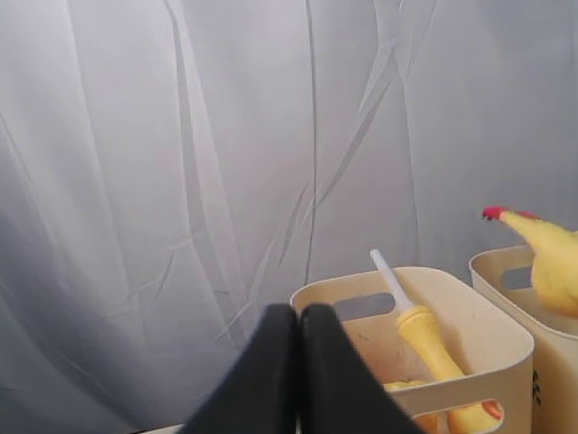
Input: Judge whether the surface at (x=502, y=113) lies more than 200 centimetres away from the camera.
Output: Nope
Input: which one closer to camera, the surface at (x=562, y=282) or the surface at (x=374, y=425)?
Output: The surface at (x=374, y=425)
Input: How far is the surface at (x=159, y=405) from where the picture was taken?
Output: Approx. 95.3 centimetres
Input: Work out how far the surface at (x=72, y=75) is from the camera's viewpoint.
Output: Approx. 77.3 centimetres
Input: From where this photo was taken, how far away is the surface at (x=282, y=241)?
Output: Approx. 86.5 centimetres
